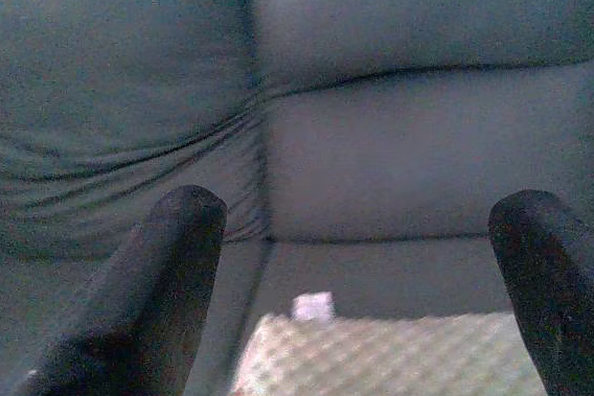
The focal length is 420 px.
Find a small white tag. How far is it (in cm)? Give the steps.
Position in the image: (312, 306)
Edges: (292, 306), (334, 306)
Span in pixels = 334 - 292 = 42 px
True span: about 5.8 cm
Depth = focal length * true span / span in pixels = 420 * 5.8 / 42 = 58.0 cm
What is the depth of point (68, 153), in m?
0.65
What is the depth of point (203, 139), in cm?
68.7
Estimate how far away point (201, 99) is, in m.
0.66
